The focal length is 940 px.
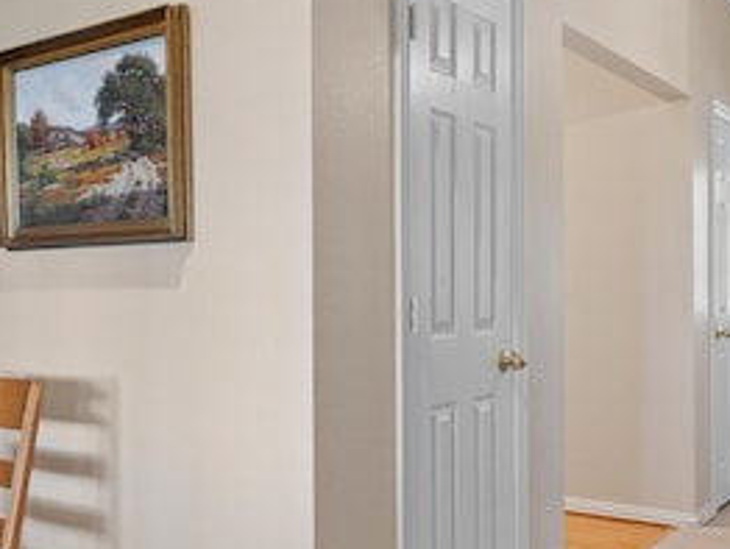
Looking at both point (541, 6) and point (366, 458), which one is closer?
point (366, 458)

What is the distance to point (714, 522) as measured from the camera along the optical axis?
504 centimetres

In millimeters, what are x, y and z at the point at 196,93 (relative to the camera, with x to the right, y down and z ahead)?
(-419, -442, 2276)

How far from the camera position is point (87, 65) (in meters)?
2.46

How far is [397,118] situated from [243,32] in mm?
455

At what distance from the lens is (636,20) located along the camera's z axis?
4.20 meters

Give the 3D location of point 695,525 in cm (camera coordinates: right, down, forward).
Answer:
(161, 125, 486)

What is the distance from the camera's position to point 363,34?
7.51ft

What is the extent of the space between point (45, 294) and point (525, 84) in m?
1.66

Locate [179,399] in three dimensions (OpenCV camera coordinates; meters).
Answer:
(-0.47, 0.31, 2.31)

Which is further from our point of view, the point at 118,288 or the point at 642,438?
the point at 642,438

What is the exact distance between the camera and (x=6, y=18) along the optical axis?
267 centimetres

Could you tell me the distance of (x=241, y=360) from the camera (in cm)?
220

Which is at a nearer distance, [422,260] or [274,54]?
[274,54]

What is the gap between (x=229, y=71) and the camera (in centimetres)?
222

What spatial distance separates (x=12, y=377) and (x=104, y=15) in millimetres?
1037

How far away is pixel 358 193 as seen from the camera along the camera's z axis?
89.2 inches

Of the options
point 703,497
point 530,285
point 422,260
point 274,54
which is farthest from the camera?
point 703,497

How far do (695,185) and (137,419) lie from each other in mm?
3443

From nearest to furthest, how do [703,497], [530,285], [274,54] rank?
1. [274,54]
2. [530,285]
3. [703,497]

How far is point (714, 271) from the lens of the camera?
522 cm

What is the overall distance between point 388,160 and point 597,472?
129 inches

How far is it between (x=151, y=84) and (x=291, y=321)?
0.72 metres
